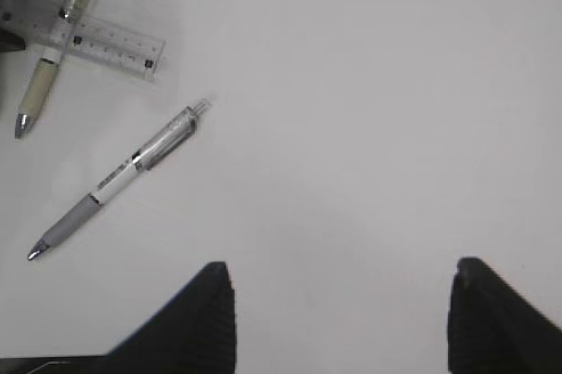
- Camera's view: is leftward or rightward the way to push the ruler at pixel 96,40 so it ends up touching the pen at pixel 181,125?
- Rightward.
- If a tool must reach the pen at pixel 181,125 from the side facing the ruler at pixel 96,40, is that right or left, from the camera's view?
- Left.
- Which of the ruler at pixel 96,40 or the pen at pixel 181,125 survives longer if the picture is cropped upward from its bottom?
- The ruler.
